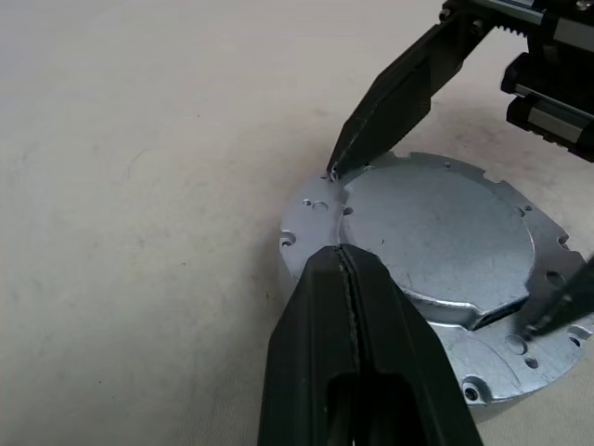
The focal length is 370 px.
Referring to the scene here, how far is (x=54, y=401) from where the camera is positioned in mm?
106

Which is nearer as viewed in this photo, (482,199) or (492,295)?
(492,295)

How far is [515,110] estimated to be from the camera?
13.6 centimetres

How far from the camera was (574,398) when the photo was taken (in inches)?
4.64

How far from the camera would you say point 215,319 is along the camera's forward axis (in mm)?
127

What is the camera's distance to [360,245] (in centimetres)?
10.8

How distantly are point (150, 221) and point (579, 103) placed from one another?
0.539 feet

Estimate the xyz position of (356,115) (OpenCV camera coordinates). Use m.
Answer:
(0.021, -0.040, 0.131)

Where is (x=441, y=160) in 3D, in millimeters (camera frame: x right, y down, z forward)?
(54, -25, 138)

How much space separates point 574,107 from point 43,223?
8.04 inches

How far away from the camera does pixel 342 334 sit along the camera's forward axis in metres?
0.06

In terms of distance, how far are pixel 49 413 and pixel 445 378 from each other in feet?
0.36

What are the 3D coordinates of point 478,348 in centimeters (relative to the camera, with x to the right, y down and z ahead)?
(4.7, 3.2, 9.4)

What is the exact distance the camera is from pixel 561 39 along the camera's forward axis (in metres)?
0.11

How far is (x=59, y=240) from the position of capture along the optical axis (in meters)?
0.14

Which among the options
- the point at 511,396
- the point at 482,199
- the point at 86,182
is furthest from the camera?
the point at 86,182

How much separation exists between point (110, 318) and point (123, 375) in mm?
22

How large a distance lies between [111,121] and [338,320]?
0.19 metres

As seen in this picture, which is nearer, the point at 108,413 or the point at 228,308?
the point at 108,413

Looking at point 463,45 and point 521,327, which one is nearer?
point 521,327

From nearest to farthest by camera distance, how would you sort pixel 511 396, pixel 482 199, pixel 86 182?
pixel 511 396, pixel 482 199, pixel 86 182

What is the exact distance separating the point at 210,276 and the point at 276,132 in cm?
9.9

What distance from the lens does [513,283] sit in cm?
10.0
